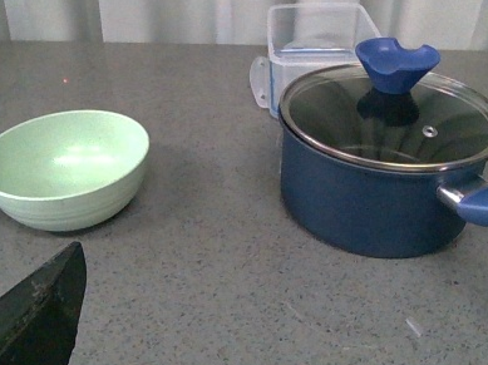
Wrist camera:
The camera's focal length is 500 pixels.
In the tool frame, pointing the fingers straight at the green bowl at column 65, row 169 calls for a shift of 7 inches to the left and 7 inches down.
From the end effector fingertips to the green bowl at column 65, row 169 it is 15 inches.
